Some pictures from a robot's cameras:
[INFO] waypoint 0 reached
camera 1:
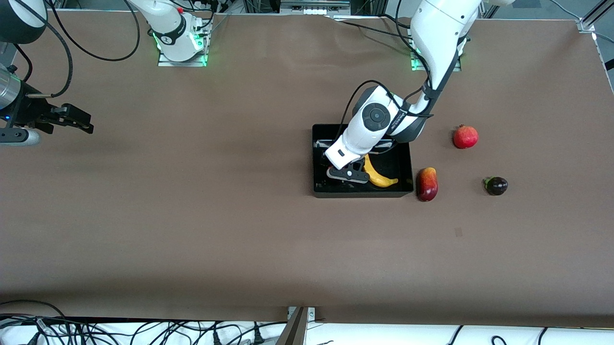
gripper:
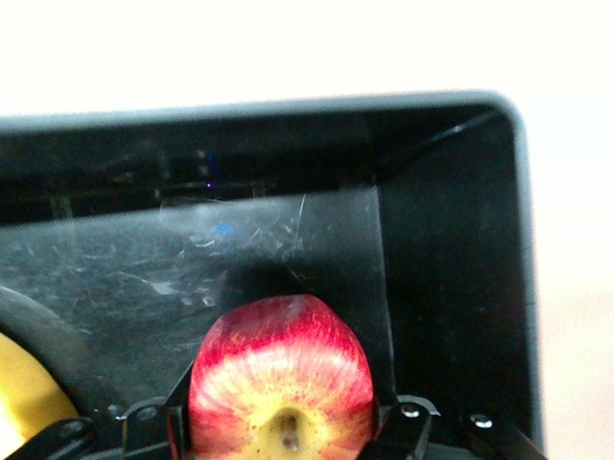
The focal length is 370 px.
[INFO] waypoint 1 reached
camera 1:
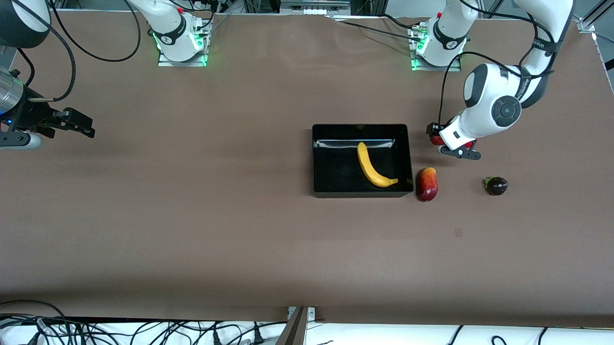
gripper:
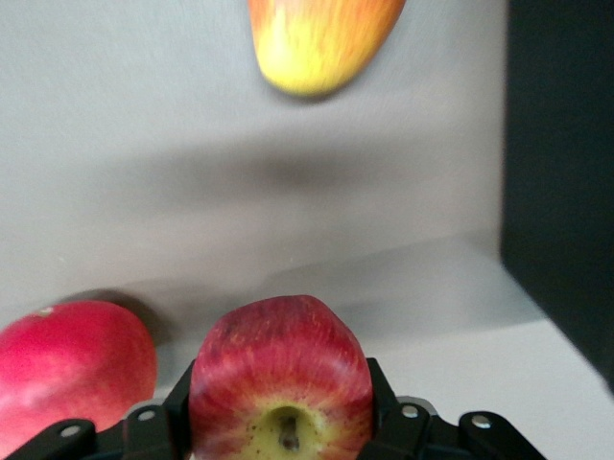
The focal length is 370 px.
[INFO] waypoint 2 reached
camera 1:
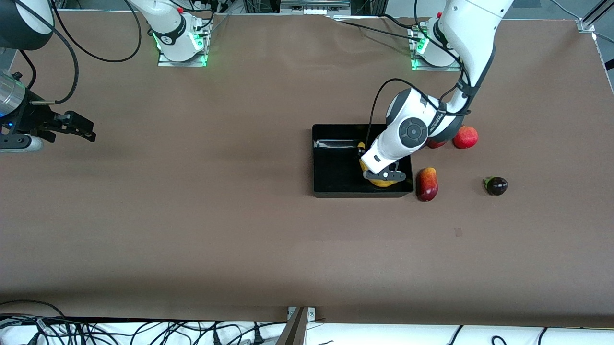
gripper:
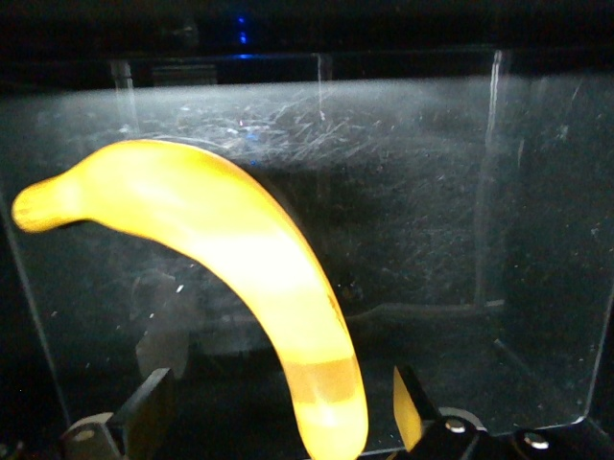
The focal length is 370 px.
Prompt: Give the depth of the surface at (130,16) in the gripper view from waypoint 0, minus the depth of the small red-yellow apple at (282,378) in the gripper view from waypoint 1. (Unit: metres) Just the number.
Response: 0.055

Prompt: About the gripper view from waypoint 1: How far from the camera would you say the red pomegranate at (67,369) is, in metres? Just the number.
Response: 0.157

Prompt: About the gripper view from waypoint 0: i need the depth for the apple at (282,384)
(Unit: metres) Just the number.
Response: 0.121

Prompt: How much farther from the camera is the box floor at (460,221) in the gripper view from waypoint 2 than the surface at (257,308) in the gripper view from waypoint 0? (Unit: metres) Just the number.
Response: 0.037

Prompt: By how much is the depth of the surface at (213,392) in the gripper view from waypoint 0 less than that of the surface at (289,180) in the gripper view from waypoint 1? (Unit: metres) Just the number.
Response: 0.072

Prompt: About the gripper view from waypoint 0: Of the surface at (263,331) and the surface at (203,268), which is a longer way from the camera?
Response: surface at (203,268)

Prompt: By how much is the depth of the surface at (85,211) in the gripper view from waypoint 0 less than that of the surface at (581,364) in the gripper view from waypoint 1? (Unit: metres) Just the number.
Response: 0.079

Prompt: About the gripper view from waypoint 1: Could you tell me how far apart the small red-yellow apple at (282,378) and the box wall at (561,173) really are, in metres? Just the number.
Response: 0.134

